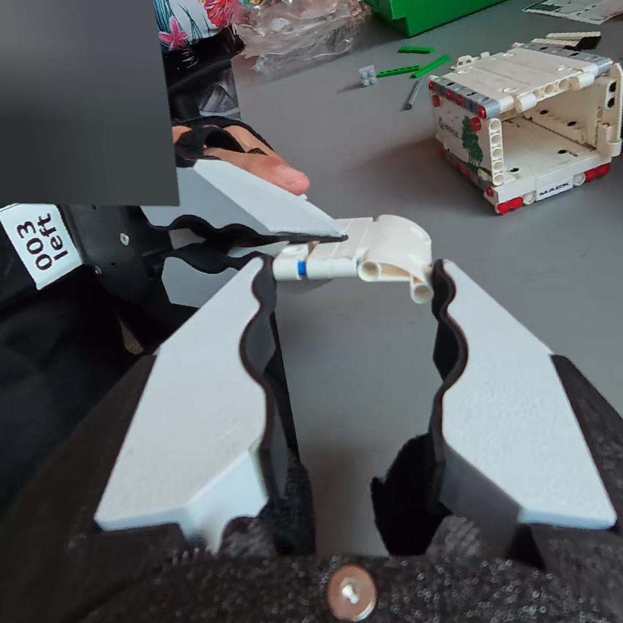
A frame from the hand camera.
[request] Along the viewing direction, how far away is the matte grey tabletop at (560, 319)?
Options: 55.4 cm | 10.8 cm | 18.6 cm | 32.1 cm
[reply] 18.6 cm
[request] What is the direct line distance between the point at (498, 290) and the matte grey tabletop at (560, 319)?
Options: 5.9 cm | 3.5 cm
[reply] 3.5 cm
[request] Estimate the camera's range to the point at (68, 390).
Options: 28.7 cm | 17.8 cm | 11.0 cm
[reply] 28.7 cm
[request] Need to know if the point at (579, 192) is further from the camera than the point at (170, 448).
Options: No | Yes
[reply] Yes
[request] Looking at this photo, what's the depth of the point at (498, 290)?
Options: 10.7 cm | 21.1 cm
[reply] 21.1 cm
